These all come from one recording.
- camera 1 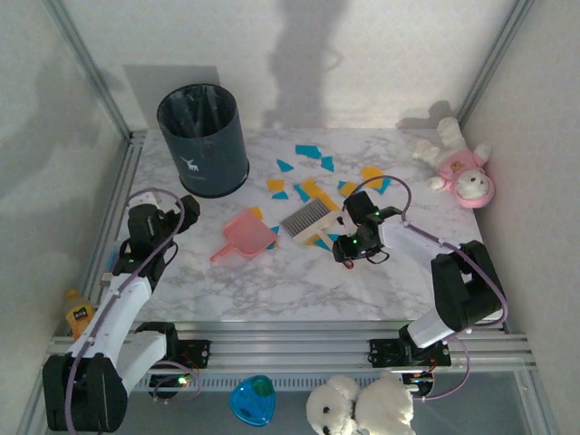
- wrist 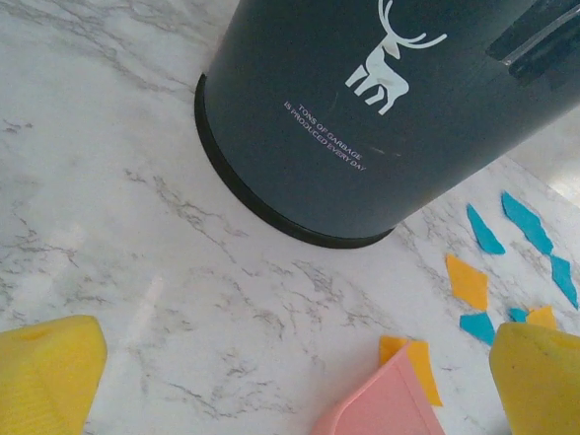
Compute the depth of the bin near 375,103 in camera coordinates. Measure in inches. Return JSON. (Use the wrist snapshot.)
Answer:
{"value_in": 8.1}
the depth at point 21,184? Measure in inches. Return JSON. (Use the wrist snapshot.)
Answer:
{"value_in": 9.2}
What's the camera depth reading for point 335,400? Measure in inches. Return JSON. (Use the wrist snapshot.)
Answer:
{"value_in": 10.6}
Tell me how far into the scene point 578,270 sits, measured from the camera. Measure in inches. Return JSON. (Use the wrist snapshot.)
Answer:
{"value_in": 20.5}
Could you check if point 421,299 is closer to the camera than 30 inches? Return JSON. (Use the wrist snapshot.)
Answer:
{"value": true}
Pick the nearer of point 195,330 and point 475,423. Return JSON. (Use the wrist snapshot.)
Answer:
{"value": "point 195,330"}
